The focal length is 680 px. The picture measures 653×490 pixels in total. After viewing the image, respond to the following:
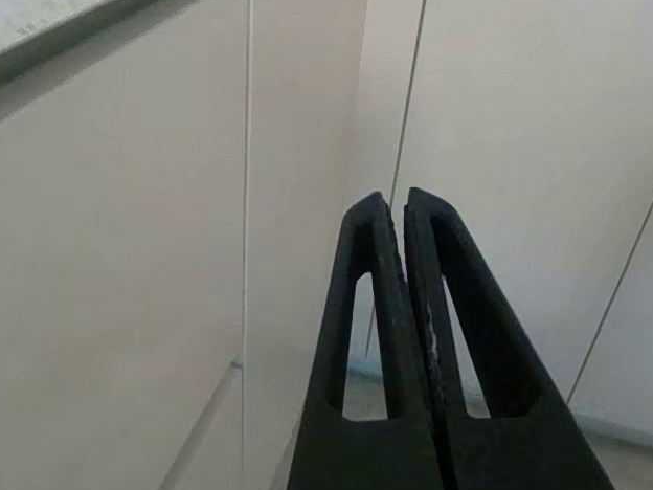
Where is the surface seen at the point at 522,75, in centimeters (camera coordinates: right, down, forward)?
(22.9, -19.8, 79.7)

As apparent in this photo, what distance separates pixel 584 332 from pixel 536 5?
0.480 m

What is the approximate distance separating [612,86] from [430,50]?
0.214 meters

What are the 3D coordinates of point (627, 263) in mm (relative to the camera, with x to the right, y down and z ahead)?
(400, 25, 899)

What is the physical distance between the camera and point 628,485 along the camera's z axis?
108.0cm

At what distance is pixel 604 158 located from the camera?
2.707 ft

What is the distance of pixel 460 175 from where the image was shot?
35.37 inches

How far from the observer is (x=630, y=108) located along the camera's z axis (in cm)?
78.0

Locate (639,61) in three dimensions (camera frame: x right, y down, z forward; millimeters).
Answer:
(347, -204, 747)

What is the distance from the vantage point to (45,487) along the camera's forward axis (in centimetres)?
34.9

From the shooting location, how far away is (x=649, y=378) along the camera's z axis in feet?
3.279

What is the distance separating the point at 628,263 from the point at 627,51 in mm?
291

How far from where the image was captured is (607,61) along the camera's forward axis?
2.488 ft

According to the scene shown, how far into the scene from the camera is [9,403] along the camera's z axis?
30.4cm

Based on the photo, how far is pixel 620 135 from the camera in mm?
802
